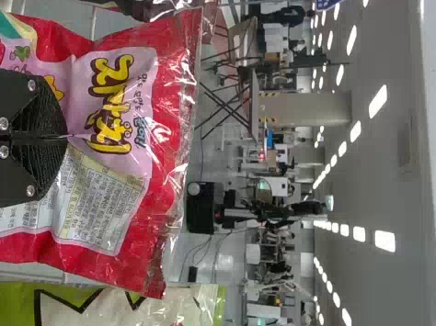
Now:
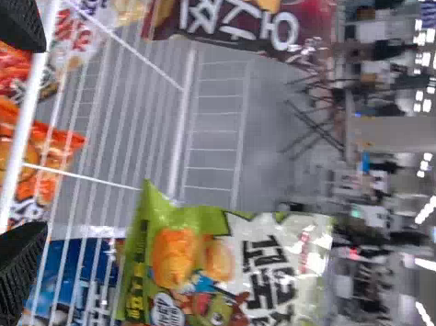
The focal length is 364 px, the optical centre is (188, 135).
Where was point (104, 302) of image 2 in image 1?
out of view
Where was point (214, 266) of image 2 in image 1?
out of view
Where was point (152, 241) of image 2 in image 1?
out of view
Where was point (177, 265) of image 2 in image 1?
out of view
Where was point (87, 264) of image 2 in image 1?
out of view
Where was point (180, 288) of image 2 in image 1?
out of view
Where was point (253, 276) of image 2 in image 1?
out of view
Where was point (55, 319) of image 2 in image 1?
out of view
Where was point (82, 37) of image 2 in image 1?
out of view
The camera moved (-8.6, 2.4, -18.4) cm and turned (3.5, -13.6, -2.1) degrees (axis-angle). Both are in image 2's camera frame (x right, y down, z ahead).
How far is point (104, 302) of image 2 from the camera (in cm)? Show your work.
Match in image 1: out of view, so can't triangulate
Estimated depth ≈ 44.7 cm
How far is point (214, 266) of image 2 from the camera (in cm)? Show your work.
Match in image 1: out of view, so can't triangulate
Estimated depth ≈ 38.0 cm
